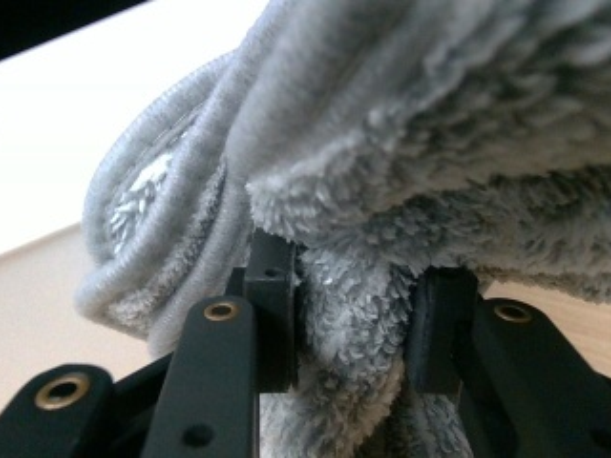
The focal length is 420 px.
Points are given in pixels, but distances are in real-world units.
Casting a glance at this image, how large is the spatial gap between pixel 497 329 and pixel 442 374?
16mm

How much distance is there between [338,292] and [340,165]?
0.027m

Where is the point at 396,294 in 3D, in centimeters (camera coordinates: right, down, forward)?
(1.7, 1.3, 7.9)

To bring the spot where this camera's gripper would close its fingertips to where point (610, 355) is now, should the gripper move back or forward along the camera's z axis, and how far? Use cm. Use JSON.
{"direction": "forward", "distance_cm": 6.4}

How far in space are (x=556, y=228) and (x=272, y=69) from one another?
0.180ft

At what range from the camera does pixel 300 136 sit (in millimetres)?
70

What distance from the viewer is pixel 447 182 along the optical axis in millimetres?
66

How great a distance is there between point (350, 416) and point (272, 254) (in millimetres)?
37

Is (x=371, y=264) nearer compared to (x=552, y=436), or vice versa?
(x=552, y=436)

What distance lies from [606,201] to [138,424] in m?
0.082

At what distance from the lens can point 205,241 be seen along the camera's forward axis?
0.104 meters

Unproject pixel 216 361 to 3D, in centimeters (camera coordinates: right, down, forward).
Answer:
(-1.3, 2.0, 6.1)

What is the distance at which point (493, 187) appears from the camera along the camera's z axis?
0.229 ft

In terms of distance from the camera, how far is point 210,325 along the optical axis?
0.227 ft

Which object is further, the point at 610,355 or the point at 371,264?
the point at 610,355

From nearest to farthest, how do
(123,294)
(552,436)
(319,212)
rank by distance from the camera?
(552,436)
(319,212)
(123,294)

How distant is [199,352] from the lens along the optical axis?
6.3cm

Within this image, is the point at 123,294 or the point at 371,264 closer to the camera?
the point at 371,264

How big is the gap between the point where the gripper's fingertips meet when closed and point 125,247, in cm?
5.7

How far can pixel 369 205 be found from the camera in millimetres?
72

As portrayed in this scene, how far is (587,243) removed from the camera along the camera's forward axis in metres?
0.071

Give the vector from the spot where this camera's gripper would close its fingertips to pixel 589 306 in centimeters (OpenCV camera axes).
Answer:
(12.4, 3.0, 8.1)

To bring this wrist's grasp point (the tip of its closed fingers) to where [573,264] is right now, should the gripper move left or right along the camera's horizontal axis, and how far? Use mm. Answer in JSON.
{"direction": "right", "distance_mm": 40}

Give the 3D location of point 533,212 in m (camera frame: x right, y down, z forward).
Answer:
(0.040, -0.003, 0.072)

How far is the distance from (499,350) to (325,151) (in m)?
0.041

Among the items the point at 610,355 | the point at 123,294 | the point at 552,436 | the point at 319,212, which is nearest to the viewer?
the point at 552,436

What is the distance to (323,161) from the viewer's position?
0.221 feet
